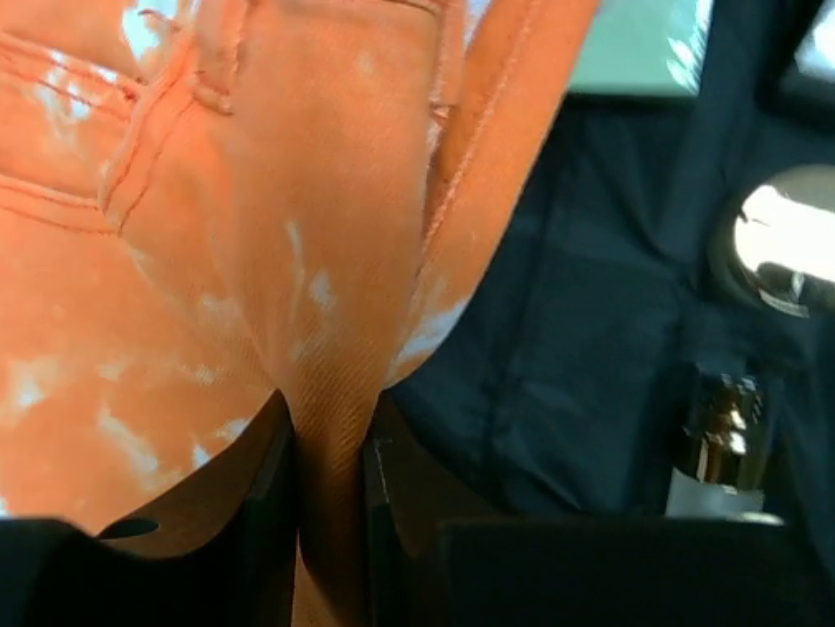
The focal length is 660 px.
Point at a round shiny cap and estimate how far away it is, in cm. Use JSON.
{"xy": [806, 237], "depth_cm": 28.0}
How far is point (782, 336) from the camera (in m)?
0.296
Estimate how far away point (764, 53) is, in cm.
27.8
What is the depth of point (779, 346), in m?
0.297
